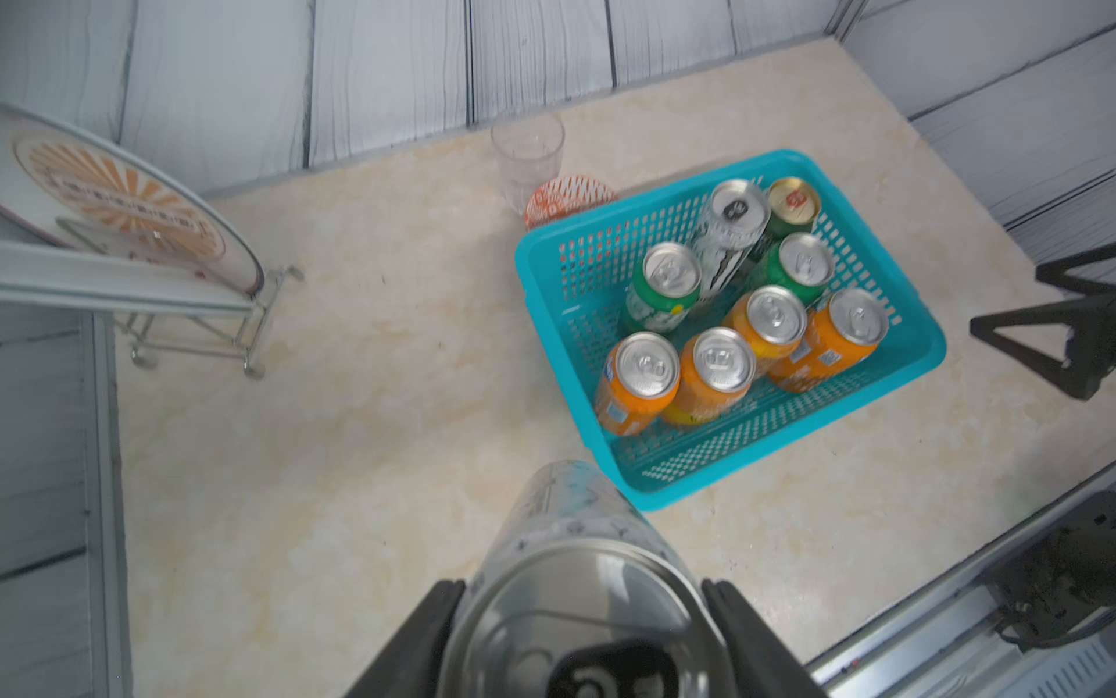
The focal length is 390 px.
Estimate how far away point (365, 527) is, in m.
0.373
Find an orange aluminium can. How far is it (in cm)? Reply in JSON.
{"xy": [718, 357], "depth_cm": 32.8}
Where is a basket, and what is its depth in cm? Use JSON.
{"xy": [579, 257], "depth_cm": 41.2}
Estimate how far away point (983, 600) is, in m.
0.387
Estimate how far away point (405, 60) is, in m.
0.480
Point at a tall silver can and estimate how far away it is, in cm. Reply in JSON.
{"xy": [579, 641], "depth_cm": 7.0}
